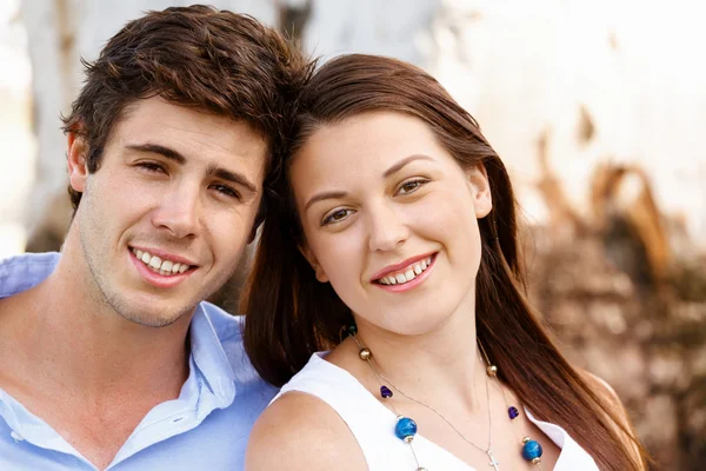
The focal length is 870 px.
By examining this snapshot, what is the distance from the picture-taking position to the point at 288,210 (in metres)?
2.51

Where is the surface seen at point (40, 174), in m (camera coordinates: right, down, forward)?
(-1.78, -0.34, 4.94)

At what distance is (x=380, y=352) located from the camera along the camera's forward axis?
2.49m

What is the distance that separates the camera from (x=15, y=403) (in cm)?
229

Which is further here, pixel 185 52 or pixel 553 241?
pixel 553 241

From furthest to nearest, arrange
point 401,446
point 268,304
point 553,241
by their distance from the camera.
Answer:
point 553,241 → point 268,304 → point 401,446

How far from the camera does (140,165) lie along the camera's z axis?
2.37 meters

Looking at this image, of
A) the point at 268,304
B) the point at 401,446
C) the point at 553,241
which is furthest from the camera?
the point at 553,241

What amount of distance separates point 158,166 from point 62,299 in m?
0.54

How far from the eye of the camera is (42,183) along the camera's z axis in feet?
16.1

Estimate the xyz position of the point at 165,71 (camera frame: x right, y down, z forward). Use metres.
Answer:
(-0.51, -0.44, 2.35)

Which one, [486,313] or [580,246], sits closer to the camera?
[486,313]

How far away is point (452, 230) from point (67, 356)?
1.18 meters

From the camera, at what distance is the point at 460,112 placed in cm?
251

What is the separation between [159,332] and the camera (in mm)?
2572

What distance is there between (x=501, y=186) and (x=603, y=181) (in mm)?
2430

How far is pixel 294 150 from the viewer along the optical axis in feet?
7.91

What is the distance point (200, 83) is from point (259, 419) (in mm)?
913

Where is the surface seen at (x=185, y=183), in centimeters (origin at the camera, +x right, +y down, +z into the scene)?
(-45, -14, 233)

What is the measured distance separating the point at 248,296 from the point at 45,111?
9.13ft

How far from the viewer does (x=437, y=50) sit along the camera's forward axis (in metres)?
4.56

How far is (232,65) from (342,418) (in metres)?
1.01

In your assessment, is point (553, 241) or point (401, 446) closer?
point (401, 446)
